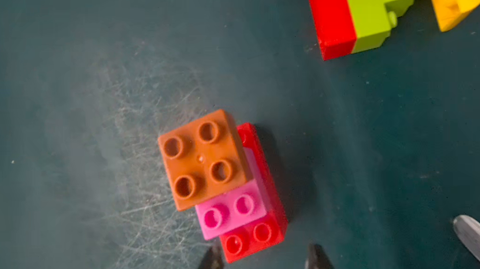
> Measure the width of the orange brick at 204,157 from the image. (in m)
0.034m
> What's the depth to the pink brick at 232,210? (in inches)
5.7in
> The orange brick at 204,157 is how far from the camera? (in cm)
13.5cm
